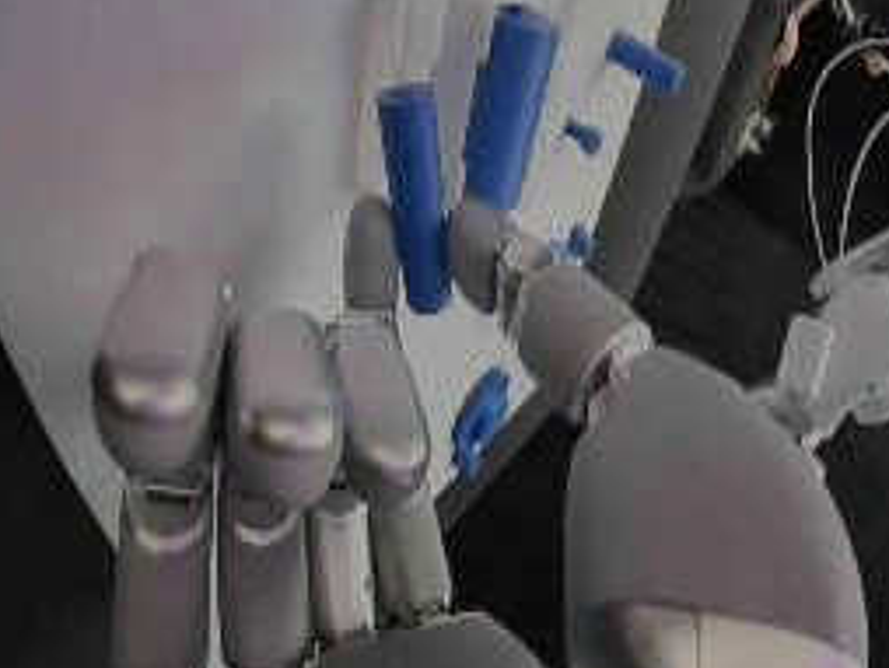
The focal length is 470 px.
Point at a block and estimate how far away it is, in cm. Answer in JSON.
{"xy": [505, 68], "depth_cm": 14.8}
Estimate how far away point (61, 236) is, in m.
0.087
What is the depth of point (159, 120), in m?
0.095
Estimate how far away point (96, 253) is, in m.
0.096
